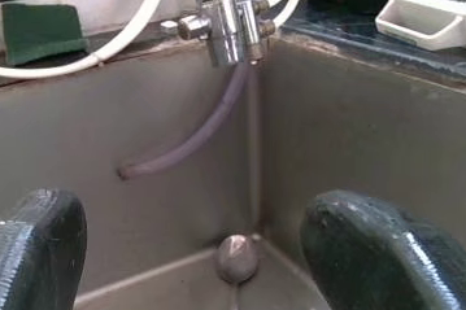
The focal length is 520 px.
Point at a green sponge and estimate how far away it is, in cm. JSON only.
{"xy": [38, 33], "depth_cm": 41.6}
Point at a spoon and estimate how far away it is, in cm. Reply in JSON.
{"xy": [236, 260], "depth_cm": 49.1}
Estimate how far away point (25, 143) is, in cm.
40.5
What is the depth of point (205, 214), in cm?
50.3
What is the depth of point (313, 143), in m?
0.413
